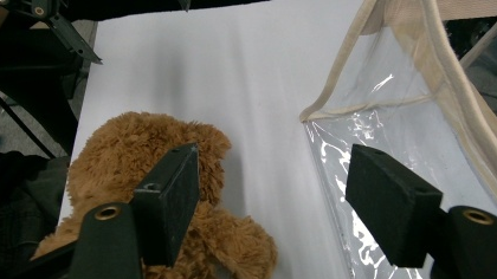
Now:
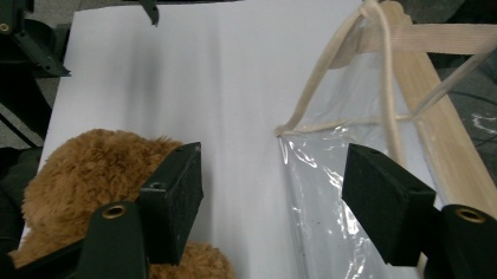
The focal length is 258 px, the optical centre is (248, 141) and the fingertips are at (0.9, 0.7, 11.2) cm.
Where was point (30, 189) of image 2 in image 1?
[73, 167]
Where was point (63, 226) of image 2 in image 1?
[112, 193]
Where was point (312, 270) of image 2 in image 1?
[353, 250]
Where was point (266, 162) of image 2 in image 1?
[294, 146]
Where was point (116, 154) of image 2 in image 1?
[156, 129]
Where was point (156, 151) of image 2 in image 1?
[192, 130]
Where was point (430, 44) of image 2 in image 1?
[454, 11]
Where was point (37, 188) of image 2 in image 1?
[81, 164]
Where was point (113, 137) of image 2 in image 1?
[150, 116]
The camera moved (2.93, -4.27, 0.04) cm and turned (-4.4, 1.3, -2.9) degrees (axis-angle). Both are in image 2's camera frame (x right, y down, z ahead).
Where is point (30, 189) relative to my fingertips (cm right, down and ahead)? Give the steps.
Same point in image 1: (73, 167)
Lens distortion: small
With the camera's turn undone = (73, 167) rotated by (4.4, -1.3, 2.9) degrees = (64, 138)
Parallax in y = 138 - 189 = -51 px
Pixels from centre = 138 - 141 = -3 px
Depth = (focal length * move down - pixels from centre * move ahead) / parallax = (258 * (-4.27) - (-3) * 0.04) / (-51) = (-1101.66 - (-0.12)) / (-51) = -1101.54 / (-51) = 21.6 cm
Right of the camera: about -18.5 cm
Down from the camera: about 4.1 cm
Offset = (right, down, depth) - fingertips = (-18.5, 4.1, 21.6) - (0.9, 0.7, 11.2) = (-19.4, 3.4, 10.4) cm
Between the fingers? no
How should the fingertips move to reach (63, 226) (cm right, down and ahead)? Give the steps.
Same point in image 1: (112, 193)
Lens distortion: small
With the camera's turn undone = (112, 193) rotated by (4.4, -1.3, 2.9) degrees = (104, 166)
Parallax in y = 166 - 226 = -60 px
Pixels from centre = 166 - 141 = 25 px
Depth = (focal length * move down - pixels from centre * move ahead) / parallax = (258 * (-4.27) - 25 * 0.04) / (-60) = (-1101.66 - 1) / (-60) = -1102.66 / (-60) = 18.4 cm
Right of the camera: about -13.4 cm
Down from the camera: about 6.1 cm
Offset = (right, down, depth) - fingertips = (-13.4, 6.1, 18.4) - (0.9, 0.7, 11.2) = (-14.3, 5.4, 7.2) cm
Between the fingers? no
